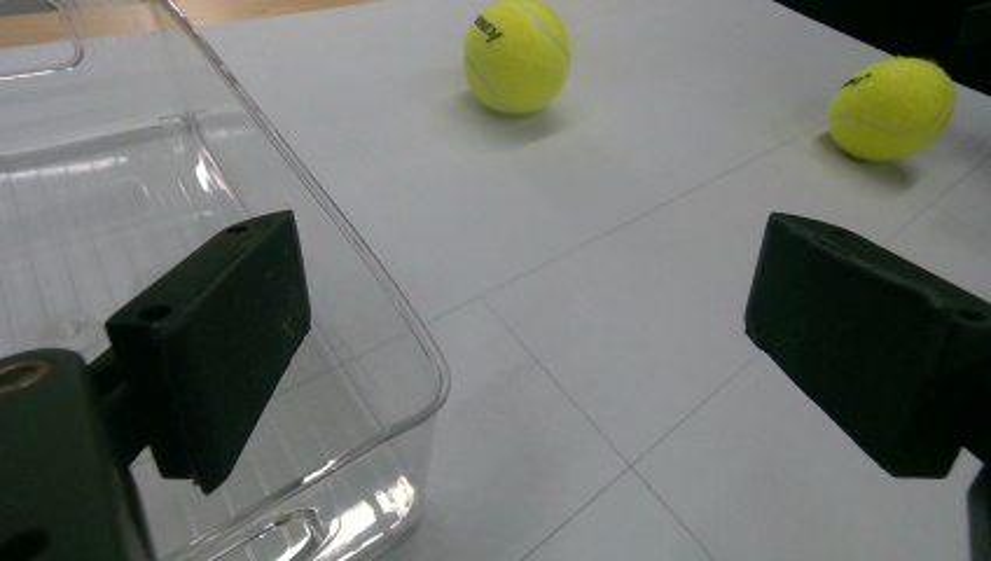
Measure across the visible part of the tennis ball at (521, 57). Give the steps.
True size ≈ 6.2 cm
Opposite edges: (463, 57), (569, 57)
Size in pixels = 569 - 463 = 106 px
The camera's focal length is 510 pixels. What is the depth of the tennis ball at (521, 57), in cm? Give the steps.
Distance = focal length * true size / size in pixels = 510 * 6.2 / 106 = 29.8 cm
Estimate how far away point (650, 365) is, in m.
0.212
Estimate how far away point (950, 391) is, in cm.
6.3
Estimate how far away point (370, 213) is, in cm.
24.5
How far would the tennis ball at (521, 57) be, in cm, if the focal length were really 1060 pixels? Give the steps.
Distance = focal length * true size / size in pixels = 1060 * 6.2 / 106 = 62.0 cm
